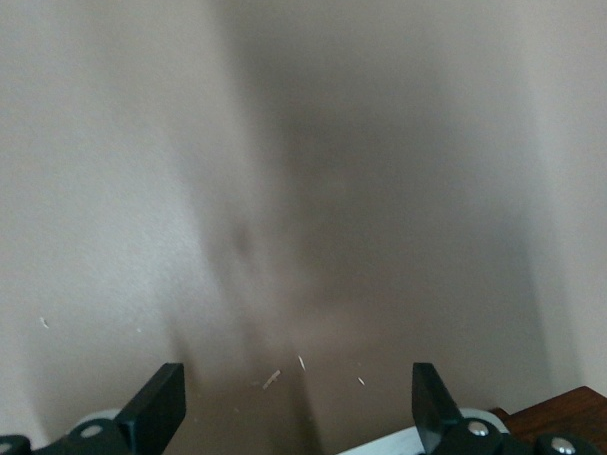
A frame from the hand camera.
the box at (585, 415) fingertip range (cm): 18.4
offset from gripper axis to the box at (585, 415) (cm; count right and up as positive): 16.5, -5.4
